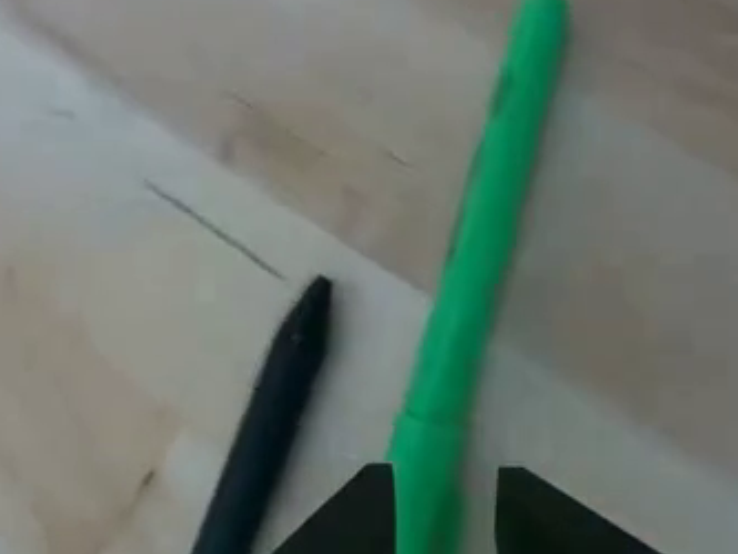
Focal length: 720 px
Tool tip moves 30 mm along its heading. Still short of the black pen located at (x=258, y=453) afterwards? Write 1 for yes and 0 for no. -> 0
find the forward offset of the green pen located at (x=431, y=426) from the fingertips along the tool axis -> 1.0 cm.
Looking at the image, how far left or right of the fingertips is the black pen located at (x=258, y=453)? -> 3.1 cm left.
